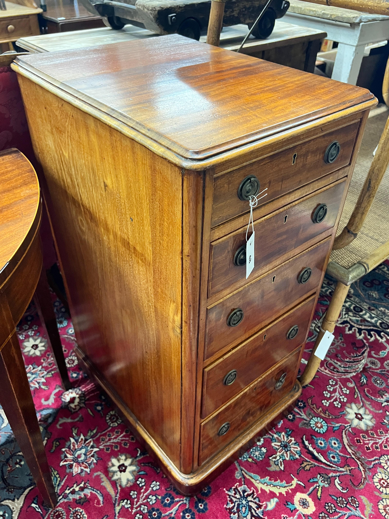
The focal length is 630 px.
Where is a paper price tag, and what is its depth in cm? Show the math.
Pixel: (250, 255)
Opposite edges: (246, 279), (253, 231)
Size in the image = √((253 − 246)² + (279 − 231)²) = 49 px
Physical size ≈ 7.1 cm
Distance from the camera = focal length × physical size / size in the image = 630 × 7.1 / 49 = 91.3 cm
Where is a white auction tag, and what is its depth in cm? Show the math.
Pixel: (252, 237)
Opposite edges: (247, 277), (263, 189)
Size in the image = √((263 − 247)² + (277 − 189)²) = 89 px
Physical size ≈ 13.3 cm
Distance from the camera = focal length × physical size / size in the image = 630 × 13.3 / 89 = 94.1 cm
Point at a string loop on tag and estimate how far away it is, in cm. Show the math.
Pixel: (254, 204)
Opposite edges: (246, 241), (265, 187)
Size in the image = √((265 − 246)² + (241 − 187)²) = 57 px
Physical size ≈ 8.1 cm
Distance from the camera = focal length × physical size / size in the image = 630 × 8.1 / 57 = 89.5 cm
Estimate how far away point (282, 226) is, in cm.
99.3
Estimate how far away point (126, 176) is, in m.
0.925
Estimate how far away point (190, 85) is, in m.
0.977
